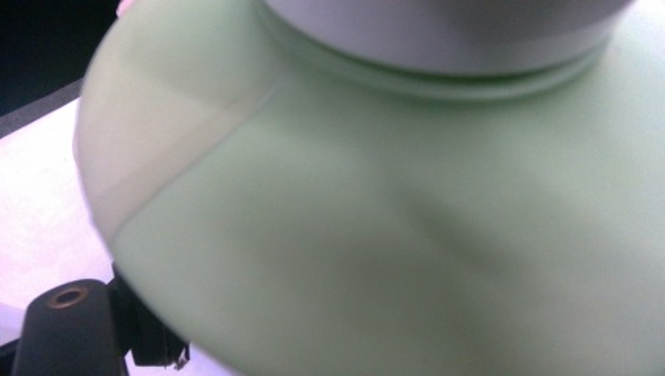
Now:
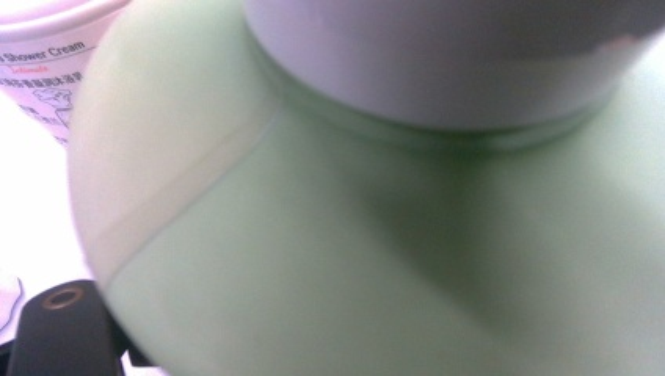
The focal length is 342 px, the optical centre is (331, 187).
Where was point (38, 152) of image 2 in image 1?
[71, 213]
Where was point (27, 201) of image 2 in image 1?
[64, 256]
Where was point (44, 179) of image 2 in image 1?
[78, 237]
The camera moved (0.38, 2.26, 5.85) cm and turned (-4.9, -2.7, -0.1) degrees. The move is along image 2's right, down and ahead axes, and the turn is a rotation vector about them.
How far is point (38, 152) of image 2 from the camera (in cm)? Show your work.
Same point in image 1: (71, 213)
Lens distortion: small
Corrected for the turn = (71, 213) rotated by (4.9, 2.7, 0.1) degrees = (96, 183)
Disparity in x = 96 − 38 = 58 px
Pixels from centre = 96 − 331 = -235 px
Depth = (focal length × move right − pixels from centre × move ahead) ÷ disparity = (342 × 0.38 − (-235) × 5.85) ÷ 58 = (129.96 − (-1374.75)) ÷ 58 = 1504.71 ÷ 58 = 25.9 cm
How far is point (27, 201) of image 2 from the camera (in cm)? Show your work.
Same point in image 1: (64, 256)
Lens distortion: small
Corrected for the turn = (64, 256) rotated by (4.9, 2.7, 0.1) degrees = (92, 224)
Disparity in x = 92 − 27 = 65 px
Pixels from centre = 92 − 331 = -239 px
Depth = (focal length × move right − pixels from centre × move ahead) ÷ disparity = (342 × 0.38 − (-239) × 5.85) ÷ 65 = (129.96 − (-1398.15)) ÷ 65 = 1528.11 ÷ 65 = 23.5 cm
